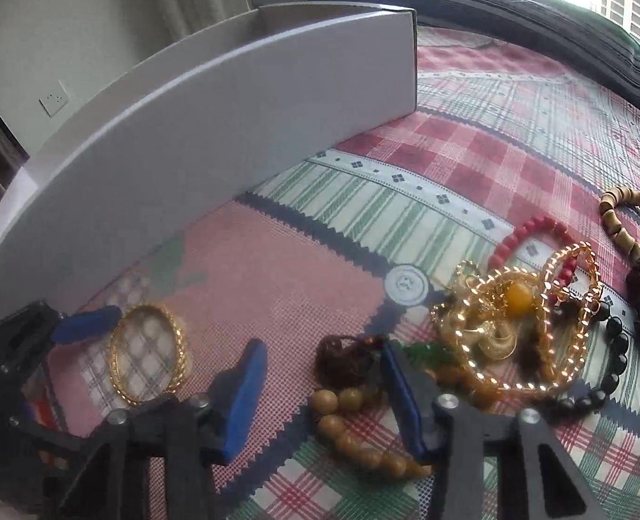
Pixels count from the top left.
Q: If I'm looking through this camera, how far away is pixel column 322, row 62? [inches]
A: 6.2 inches
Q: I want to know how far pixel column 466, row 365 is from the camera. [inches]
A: 4.1 inches
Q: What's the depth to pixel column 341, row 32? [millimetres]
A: 147 millimetres
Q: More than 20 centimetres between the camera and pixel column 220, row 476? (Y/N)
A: N
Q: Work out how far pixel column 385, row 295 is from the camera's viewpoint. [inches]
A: 5.7 inches
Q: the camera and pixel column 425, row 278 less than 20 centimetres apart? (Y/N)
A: Y
